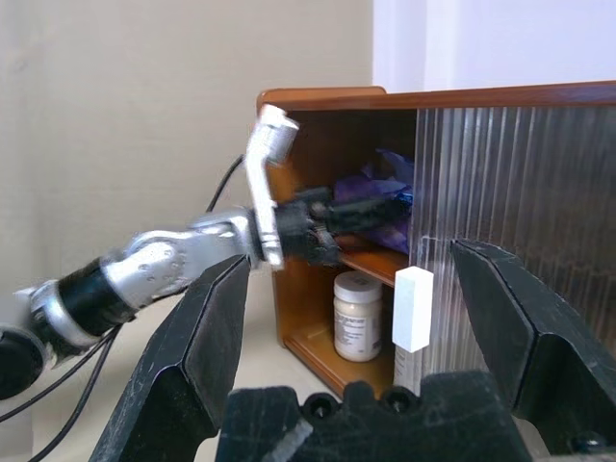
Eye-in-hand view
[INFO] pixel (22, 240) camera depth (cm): 67.7
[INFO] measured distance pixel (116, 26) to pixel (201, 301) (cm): 75.5
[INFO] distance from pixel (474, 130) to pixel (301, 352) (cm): 31.0
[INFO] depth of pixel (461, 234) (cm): 24.7
